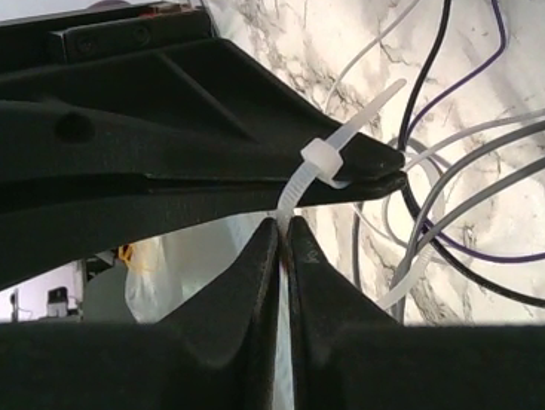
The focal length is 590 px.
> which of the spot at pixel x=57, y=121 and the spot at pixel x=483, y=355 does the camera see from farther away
the spot at pixel x=57, y=121
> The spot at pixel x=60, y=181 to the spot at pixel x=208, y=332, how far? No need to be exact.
around 9 cm
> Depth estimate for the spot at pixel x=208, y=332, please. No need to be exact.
around 8 cm
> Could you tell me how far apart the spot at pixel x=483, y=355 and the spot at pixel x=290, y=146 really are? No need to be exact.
around 12 cm
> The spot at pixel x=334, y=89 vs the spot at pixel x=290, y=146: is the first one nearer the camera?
no
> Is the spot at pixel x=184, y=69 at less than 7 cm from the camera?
no
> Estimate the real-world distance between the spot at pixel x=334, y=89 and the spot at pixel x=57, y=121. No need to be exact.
around 23 cm
